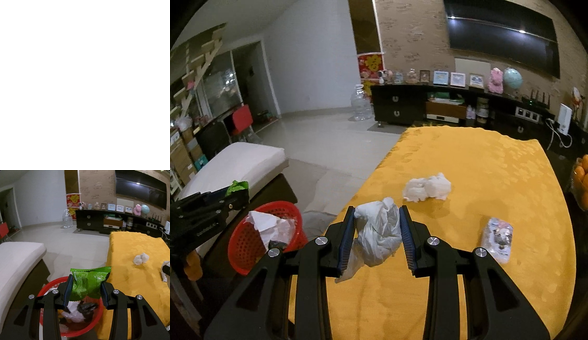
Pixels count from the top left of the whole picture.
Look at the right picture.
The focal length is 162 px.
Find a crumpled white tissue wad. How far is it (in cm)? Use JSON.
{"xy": [427, 188], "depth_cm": 27.8}
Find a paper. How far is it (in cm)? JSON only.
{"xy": [266, 225], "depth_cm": 27.0}
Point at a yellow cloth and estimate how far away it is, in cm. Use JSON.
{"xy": [484, 170], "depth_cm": 33.9}
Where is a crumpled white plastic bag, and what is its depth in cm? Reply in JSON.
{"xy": [379, 235], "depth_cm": 9.8}
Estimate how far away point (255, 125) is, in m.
3.15
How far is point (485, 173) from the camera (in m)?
0.33
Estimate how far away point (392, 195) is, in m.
0.32
